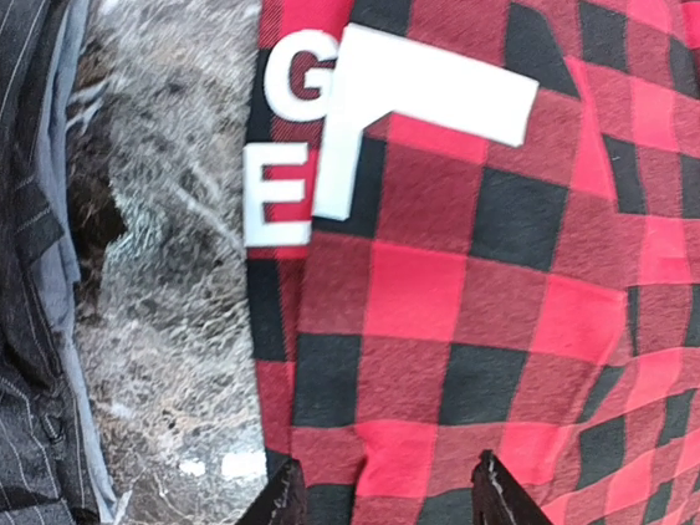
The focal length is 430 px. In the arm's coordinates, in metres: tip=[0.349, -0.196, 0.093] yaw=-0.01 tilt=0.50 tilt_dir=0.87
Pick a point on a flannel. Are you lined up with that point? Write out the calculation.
Flannel: pixel (556, 304)
Where the gripper would land: (334, 391)
Error right in the image ≈ 0.095 m
Error up in the image ≈ 0.026 m
Image right, in the arm's axes = (cos(yaw), sin(yaw)) = (cos(-0.01), sin(-0.01)) = (1.000, -0.010)
Image up, in the arm's axes = (-sin(yaw), cos(yaw)) = (0.010, 1.000)
Move = error right × image right + error up × image up = 0.095 × (1.000, -0.010) + 0.026 × (0.010, 1.000) = (0.095, 0.025) m
Goal = tip + move = (0.349, -0.196) + (0.095, 0.025) = (0.444, -0.171) m
Distance to move = √(0.095² + 0.025²) = 0.098 m
Lined up (within 0.02 m)? 0.098 ≥ 0.02, so no
